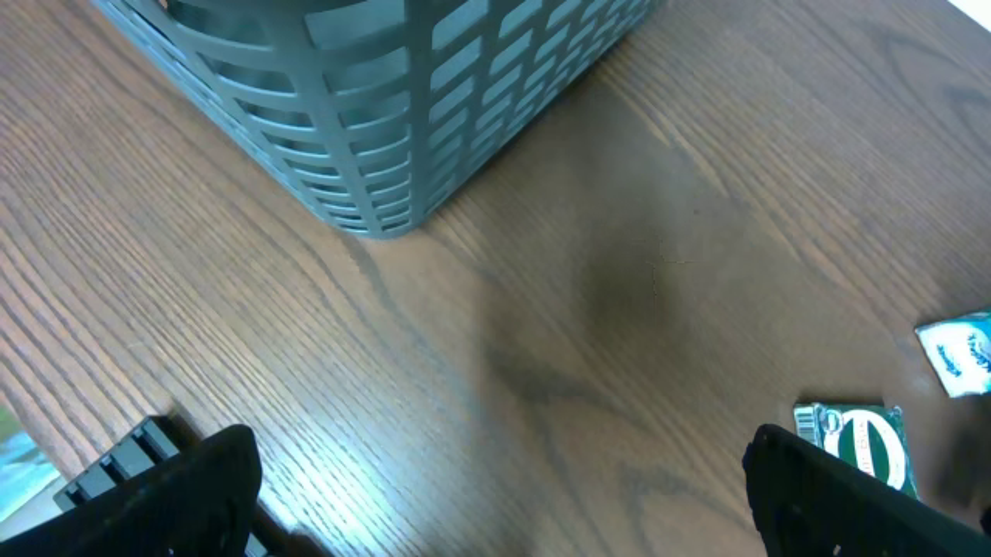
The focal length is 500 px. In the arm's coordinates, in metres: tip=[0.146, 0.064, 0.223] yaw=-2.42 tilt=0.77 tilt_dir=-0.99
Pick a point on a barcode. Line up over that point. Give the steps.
Barcode: at (807, 410)
Spot straight below the gripper: (447, 443)
Gap right in the image ≈ 0.241 m
Gap up in the image ≈ 0.022 m
Image right, in the arm's axes = (cos(yaw), sin(yaw)) = (cos(-2.42), sin(-2.42)) = (-0.751, -0.661)
Image up, in the arm's axes = (-sin(yaw), cos(yaw)) = (0.661, -0.751)
Move = gap right × image right + gap up × image up = 0.241 × (-0.751, -0.661) + 0.022 × (0.661, -0.751) = (-0.166, -0.176) m
Target = tip + move = (0.146, 0.064) + (-0.166, -0.176) = (-0.020, -0.112) m
Length of the move = √((-0.166)² + (-0.176)²) = 0.242 m
Lined up already (within 0.02 m)? 0.242 ≥ 0.02, so no
